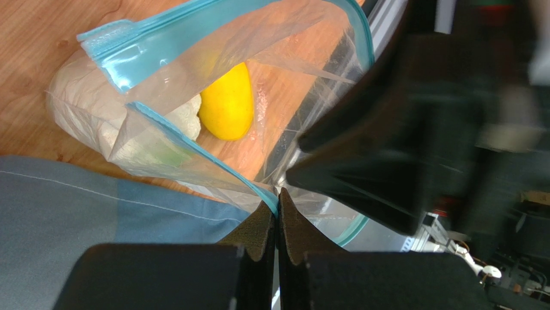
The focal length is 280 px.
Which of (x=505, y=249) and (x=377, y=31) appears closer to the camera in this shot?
(x=377, y=31)

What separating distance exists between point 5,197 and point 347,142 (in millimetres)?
214

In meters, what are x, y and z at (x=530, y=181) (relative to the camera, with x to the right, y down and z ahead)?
(0.086, 0.008, 0.094)

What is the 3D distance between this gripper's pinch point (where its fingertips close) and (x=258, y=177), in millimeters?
262

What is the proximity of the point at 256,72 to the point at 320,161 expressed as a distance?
27.3 centimetres

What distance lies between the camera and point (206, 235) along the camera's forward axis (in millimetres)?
289

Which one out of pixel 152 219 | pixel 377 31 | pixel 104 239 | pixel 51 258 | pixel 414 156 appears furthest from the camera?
pixel 377 31

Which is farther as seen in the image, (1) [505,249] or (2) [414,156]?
(1) [505,249]

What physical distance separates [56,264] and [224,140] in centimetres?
19.9

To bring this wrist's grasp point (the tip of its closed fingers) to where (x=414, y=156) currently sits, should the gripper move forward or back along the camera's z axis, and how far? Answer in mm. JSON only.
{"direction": "back", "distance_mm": 39}

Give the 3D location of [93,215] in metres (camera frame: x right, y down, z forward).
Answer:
(-0.141, 0.044, 0.211)

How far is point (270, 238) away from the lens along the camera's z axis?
0.272 ft

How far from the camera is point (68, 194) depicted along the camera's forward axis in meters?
0.207

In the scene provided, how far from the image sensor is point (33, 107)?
25.0 cm

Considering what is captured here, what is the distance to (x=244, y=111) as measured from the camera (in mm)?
310

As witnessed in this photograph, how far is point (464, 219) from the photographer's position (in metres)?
0.115

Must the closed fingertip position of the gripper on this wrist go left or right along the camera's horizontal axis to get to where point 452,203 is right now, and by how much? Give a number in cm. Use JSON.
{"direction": "right", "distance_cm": 7.4}

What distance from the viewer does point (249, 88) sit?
307mm

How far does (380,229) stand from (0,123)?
65.5cm

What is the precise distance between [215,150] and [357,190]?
0.833 feet

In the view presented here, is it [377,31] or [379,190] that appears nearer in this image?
[379,190]

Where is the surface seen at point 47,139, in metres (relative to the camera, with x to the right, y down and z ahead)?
(-0.218, -0.017, 0.259)

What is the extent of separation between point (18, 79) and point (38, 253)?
0.538 ft

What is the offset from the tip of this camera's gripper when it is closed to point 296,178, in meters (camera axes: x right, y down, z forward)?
(0.011, -0.007, 0.013)

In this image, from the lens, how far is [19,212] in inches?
6.91

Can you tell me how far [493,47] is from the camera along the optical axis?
8.6 centimetres

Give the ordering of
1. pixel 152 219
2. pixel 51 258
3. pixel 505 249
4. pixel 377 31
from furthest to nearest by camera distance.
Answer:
pixel 505 249, pixel 377 31, pixel 152 219, pixel 51 258
